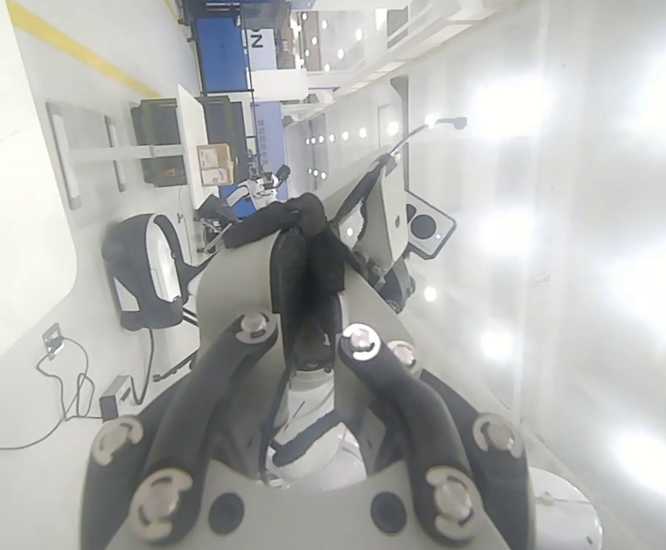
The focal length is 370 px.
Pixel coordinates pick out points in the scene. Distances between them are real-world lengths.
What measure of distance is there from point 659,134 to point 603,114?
657mm

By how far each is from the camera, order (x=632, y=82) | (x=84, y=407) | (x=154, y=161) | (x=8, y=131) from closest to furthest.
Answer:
(x=8, y=131)
(x=84, y=407)
(x=154, y=161)
(x=632, y=82)

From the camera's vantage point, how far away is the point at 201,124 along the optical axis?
87.72 inches

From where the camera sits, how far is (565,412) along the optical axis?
215.11 inches

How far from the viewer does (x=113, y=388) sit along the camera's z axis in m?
2.020

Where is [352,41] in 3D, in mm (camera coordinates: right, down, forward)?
(363, -4707, 7181)

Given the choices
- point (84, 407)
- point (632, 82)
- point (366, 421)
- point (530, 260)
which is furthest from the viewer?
point (530, 260)

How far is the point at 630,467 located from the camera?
490.4 cm

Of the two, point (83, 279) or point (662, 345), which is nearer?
point (83, 279)

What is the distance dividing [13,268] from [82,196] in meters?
1.831

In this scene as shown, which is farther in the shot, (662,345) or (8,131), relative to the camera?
(662,345)

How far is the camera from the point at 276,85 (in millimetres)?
6605

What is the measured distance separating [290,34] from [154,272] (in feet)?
20.306

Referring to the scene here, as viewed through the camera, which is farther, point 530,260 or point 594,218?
point 530,260

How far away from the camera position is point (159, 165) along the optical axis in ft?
9.410

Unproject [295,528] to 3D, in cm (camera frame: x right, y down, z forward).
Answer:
(-0.7, 4.2, 6.7)

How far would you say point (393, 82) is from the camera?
7.225 m

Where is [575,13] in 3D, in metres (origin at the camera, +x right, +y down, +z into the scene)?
(3.075, -3.349, 4.678)

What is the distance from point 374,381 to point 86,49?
2.818m

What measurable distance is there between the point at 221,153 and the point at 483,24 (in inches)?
222.33

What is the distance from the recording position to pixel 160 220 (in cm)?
224.0

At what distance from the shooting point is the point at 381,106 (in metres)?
7.444

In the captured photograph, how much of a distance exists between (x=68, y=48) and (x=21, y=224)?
2.150m
